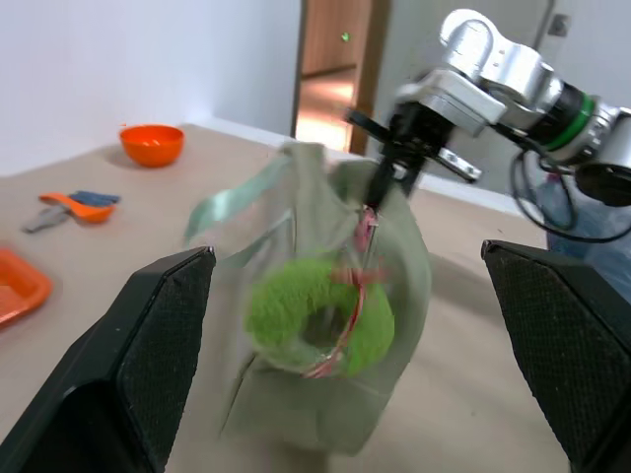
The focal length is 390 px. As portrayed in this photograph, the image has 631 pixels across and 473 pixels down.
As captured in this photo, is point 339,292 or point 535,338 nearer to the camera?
point 535,338

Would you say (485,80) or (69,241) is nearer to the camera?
(485,80)

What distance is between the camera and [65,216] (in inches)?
19.21

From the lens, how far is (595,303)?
2.59 inches

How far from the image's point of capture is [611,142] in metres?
0.332

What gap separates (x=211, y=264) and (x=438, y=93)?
0.798 ft

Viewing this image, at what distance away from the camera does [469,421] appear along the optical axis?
0.310 metres

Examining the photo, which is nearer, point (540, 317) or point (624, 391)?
point (624, 391)

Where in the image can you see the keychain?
(315, 310)

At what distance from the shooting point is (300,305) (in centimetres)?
17.4

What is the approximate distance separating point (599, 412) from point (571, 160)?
13.96 inches

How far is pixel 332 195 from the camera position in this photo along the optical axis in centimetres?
26.5

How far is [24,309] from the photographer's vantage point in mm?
342

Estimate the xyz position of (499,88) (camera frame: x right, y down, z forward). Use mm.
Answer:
(147, -119, 310)

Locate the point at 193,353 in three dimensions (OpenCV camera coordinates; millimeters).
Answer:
(-27, 26, 86)

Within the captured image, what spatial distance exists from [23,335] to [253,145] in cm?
56.9

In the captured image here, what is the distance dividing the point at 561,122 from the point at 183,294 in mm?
364

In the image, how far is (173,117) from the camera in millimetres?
840
